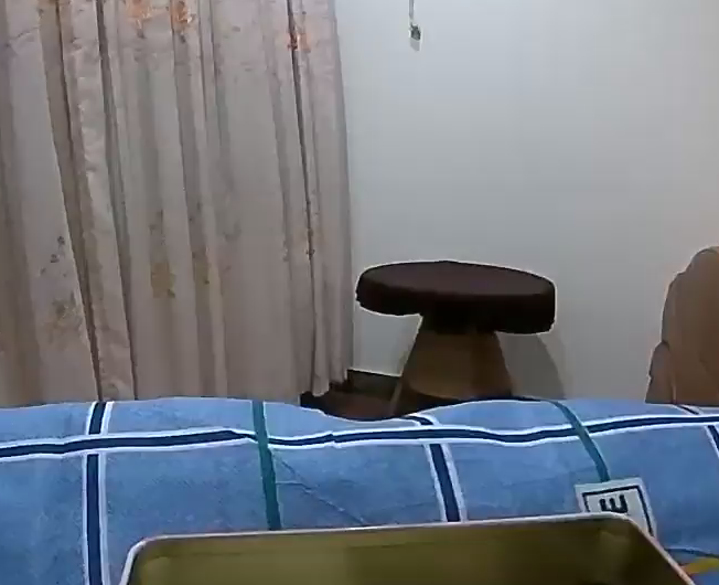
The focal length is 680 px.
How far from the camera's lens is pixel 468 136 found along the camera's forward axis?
7.971 ft

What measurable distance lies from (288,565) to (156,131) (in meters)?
1.53

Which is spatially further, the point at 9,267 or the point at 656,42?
the point at 656,42

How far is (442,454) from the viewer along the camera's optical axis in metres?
0.29

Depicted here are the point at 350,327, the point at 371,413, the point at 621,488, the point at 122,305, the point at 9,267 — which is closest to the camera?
the point at 621,488

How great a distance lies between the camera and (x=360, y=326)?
8.657ft

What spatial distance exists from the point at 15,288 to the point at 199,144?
71.2 cm

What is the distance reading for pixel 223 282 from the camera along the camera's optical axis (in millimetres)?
1924

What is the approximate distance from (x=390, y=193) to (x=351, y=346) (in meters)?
0.61

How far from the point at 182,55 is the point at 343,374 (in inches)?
54.01

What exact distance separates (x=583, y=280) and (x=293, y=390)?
1120 mm

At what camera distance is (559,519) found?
253 mm

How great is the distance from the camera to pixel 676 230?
2.24m

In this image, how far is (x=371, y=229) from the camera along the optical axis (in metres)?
2.58

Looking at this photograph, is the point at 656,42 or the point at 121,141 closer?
the point at 121,141

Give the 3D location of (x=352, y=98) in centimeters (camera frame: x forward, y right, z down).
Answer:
(251.7, 0.0, -74.1)

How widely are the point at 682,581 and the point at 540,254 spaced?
229.2 centimetres

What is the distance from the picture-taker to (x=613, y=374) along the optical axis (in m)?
2.41

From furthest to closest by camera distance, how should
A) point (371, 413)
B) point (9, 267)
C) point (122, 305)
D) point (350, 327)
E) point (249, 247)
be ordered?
point (350, 327)
point (371, 413)
point (249, 247)
point (122, 305)
point (9, 267)

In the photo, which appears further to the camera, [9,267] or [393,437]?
[9,267]

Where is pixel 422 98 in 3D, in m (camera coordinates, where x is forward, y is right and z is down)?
(2.453, 0.254, -0.726)

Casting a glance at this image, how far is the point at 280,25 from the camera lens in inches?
83.37

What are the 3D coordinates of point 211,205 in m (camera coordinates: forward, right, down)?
(1.828, -0.392, -0.245)
